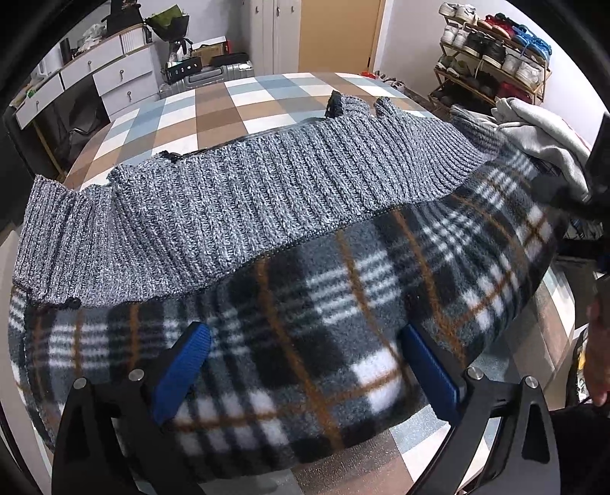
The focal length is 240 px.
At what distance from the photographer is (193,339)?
89 millimetres

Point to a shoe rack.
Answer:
(492, 50)

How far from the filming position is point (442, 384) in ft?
0.207

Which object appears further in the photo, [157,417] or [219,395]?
[219,395]

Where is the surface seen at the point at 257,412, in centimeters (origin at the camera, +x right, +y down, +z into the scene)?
(-2.0, 6.5, 8.5)

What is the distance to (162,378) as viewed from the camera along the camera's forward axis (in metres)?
0.062

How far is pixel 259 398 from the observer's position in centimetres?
8.8

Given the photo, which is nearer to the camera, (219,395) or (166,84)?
(219,395)

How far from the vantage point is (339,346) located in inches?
3.86

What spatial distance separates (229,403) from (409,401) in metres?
0.084

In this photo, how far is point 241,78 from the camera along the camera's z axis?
835 mm

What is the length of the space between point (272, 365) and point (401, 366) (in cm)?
5.9

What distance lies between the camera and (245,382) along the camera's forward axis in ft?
0.302

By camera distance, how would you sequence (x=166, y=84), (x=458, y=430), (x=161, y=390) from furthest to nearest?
(x=166, y=84) > (x=161, y=390) > (x=458, y=430)

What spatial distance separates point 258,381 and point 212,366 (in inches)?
0.90

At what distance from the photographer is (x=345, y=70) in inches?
60.79

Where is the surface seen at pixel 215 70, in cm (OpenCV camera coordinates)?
(-40.4, -87.2, 75.5)

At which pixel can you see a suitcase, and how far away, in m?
(214, 76), 0.776 m
